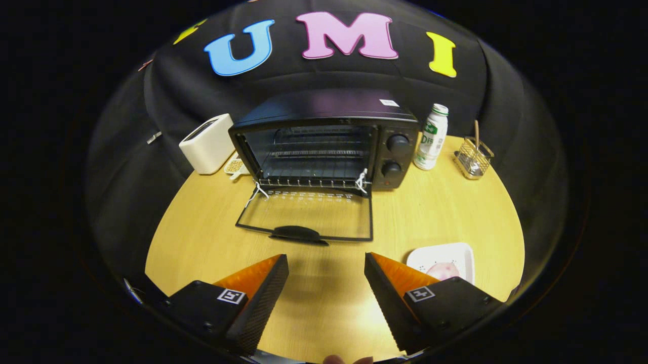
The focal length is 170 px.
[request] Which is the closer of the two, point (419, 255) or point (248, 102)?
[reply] The nearer one is point (419, 255).
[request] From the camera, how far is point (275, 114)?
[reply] The depth is 0.263 m.
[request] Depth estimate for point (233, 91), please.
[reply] Roughly 0.496 m.
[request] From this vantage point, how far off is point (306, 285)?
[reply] About 0.246 m.
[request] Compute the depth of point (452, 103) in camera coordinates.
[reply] 0.500 m from the camera.
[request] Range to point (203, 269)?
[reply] Around 0.257 m.
